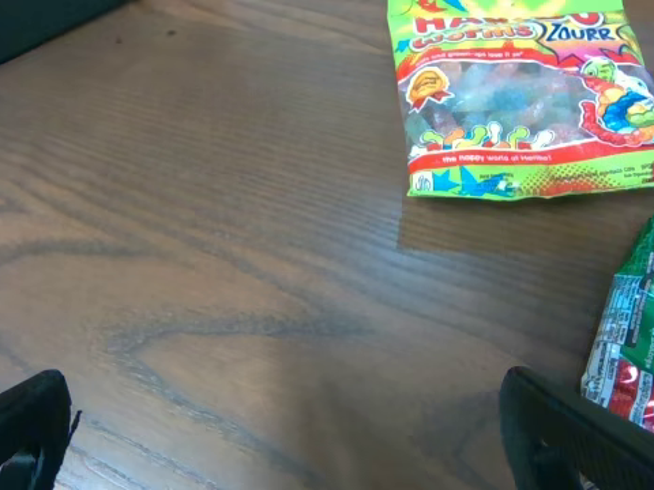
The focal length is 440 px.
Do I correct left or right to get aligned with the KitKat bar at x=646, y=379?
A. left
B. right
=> B
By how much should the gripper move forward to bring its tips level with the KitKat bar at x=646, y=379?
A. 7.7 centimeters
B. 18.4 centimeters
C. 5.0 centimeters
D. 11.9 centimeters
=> C
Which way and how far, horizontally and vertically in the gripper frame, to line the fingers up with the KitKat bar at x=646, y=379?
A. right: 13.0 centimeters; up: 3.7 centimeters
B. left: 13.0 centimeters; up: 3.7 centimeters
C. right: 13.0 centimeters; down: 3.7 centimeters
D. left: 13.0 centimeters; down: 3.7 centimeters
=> C
